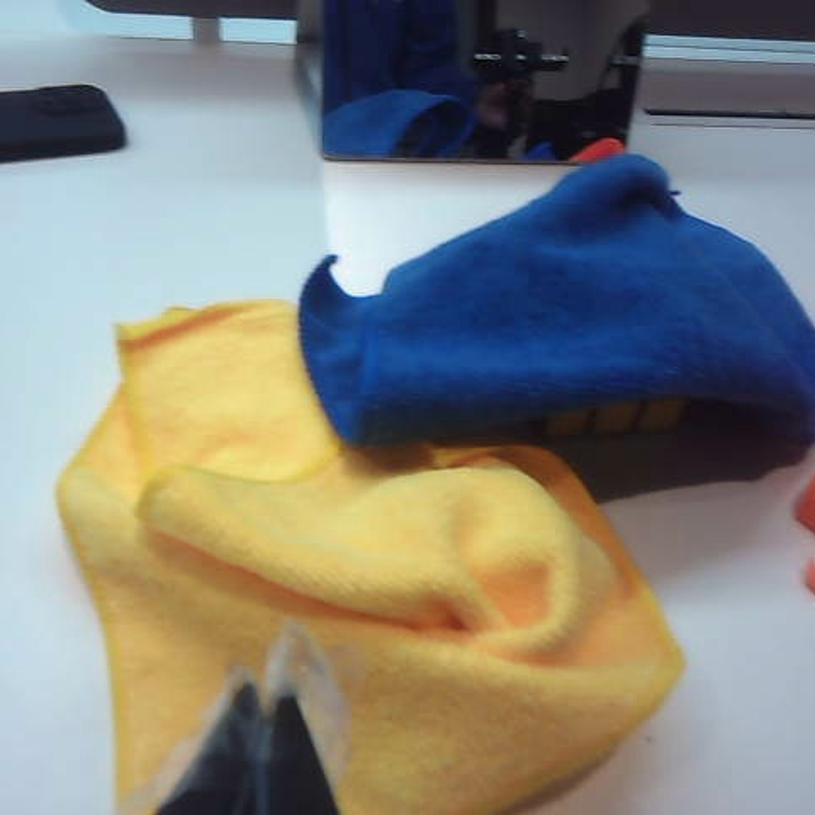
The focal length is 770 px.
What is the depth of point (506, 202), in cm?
45.1
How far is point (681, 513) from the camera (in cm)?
27.3
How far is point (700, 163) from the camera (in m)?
0.510
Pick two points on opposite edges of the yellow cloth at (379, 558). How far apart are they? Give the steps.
True size ≈ 16.6 cm
Opposite edges: (80, 558), (627, 558)
Size in the image = 627 − 80 = 547 px
